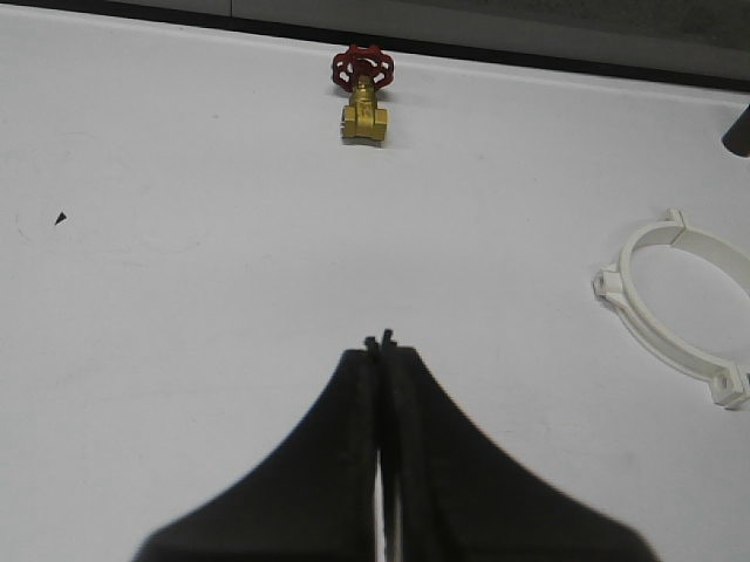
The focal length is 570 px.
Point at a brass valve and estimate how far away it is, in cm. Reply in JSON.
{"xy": [363, 70], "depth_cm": 47.5}
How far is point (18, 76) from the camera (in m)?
0.445
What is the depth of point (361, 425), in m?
0.090
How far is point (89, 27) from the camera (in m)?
0.495
